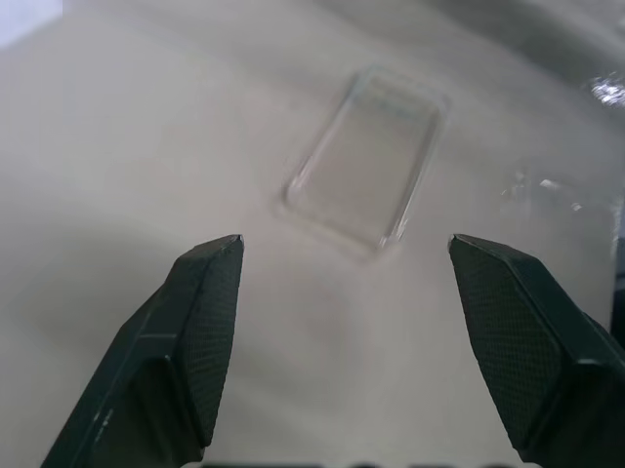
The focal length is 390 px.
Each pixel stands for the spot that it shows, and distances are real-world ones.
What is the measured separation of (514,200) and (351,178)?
95 millimetres

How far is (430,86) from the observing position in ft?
0.82

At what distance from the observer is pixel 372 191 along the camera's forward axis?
0.20 meters

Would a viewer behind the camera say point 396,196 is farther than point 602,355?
Yes

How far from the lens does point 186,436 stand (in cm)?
6.6

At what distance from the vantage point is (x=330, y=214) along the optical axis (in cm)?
18.7

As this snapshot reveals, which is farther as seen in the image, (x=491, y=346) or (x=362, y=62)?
(x=362, y=62)

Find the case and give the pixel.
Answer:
(366, 161)

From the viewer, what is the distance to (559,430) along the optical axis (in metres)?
0.06

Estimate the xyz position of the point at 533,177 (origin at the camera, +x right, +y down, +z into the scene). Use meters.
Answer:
(0.132, -0.035, 0.228)

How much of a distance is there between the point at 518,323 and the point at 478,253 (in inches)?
0.82

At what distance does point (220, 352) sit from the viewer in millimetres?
79

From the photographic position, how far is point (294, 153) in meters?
0.20

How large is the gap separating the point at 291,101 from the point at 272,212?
0.08 meters

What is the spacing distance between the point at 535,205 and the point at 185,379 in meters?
0.22

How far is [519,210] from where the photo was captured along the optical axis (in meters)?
0.21

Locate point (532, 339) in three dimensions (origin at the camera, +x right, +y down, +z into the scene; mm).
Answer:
(37, 18, 64)

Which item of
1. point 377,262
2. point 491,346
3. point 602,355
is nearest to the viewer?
point 602,355
